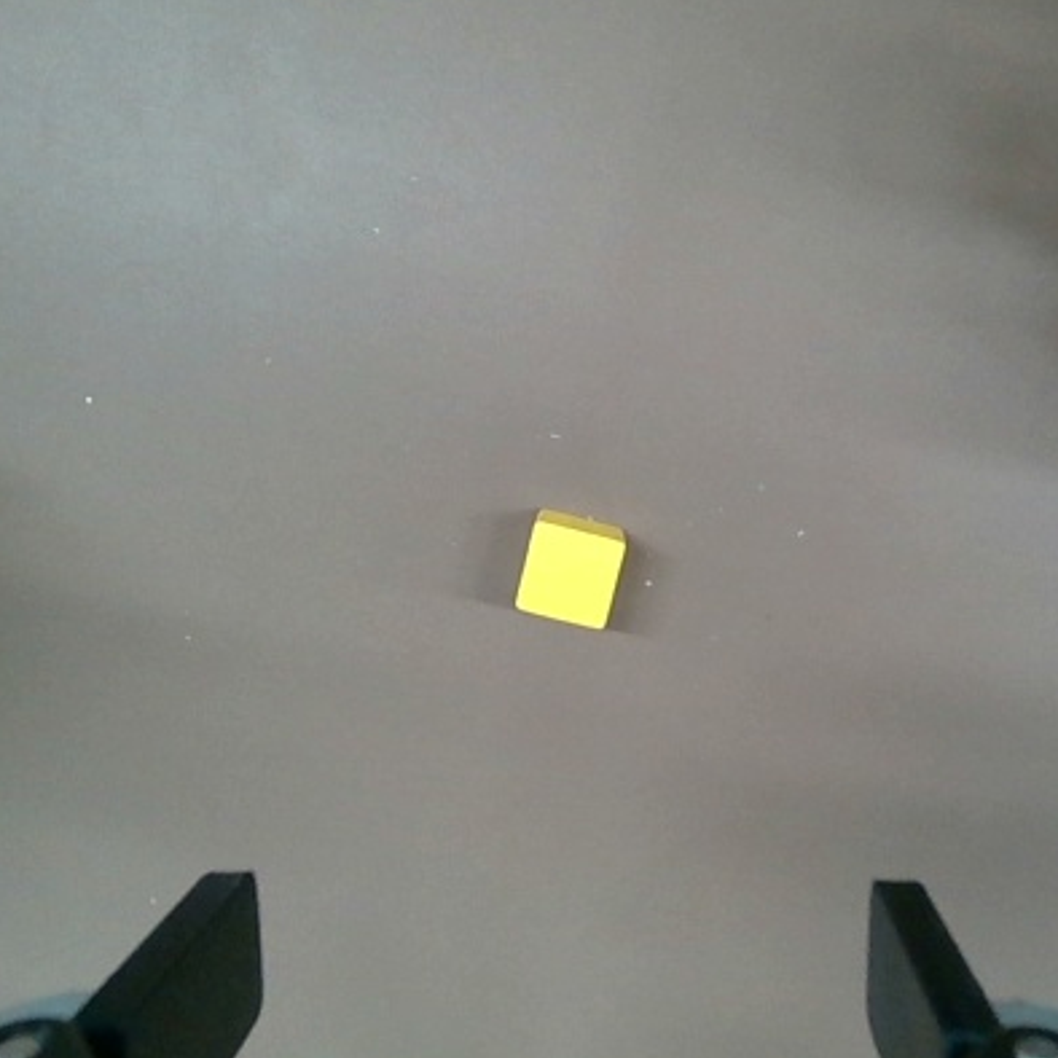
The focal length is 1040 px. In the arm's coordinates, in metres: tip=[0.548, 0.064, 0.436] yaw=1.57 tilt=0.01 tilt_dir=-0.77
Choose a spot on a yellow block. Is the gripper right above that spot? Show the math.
Yellow block: pixel (573, 562)
Going straight down, the gripper lands at: (623, 546)
Error right in the picture ≈ -0.026 m
Error up in the picture ≈ -0.007 m
Picture right, in the arm's axes = (cos(yaw), sin(yaw)) = (cos(1.57), sin(1.57)) = (0.001, 1.000)
Picture up, in the arm's axes = (-sin(yaw), cos(yaw)) = (-1.000, 0.001)
Move = error right × picture right + error up × picture up = -0.026 × (0.001, 1.000) + (-0.007) × (-1.000, 0.001) = (0.007, -0.026) m
Goal = tip + move = (0.548, 0.064) + (0.007, -0.026) = (0.555, 0.038) m
Length of the move = √(0.007² + (-0.026)²) = 0.027 m
Lined up (within 0.02 m)? 0.027 ≥ 0.02, so no
